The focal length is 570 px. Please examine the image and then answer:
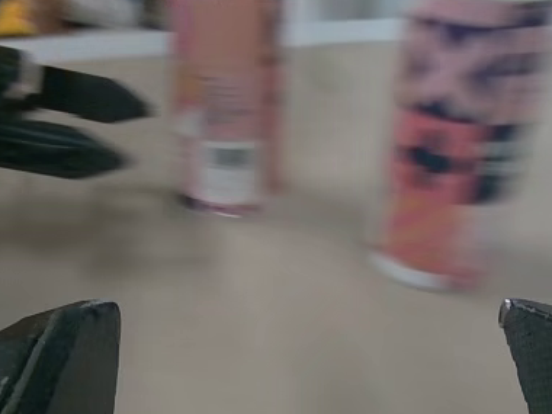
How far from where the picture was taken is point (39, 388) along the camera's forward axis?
63 millimetres

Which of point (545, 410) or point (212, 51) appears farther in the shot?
point (212, 51)

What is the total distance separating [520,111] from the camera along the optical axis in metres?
0.283

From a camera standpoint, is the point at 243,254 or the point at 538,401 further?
the point at 243,254

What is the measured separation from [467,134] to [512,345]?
0.196 meters

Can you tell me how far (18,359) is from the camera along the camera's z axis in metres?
0.066

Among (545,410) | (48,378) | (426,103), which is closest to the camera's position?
(48,378)

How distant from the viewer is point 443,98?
271 mm

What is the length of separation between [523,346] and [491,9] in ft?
0.639

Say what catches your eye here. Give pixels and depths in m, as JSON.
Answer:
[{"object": "tubes", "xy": [467, 116], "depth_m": 0.274}]

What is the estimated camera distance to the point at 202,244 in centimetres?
34.0

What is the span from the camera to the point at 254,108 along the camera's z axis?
0.356 m

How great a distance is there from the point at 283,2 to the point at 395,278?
17.3cm

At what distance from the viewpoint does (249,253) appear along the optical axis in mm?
335

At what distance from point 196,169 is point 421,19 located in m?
0.169

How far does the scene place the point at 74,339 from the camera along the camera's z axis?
73 millimetres

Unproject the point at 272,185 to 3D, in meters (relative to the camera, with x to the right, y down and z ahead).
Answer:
(-0.003, -0.014, 0.392)

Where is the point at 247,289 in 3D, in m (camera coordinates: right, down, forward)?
(-0.016, 0.045, 0.306)
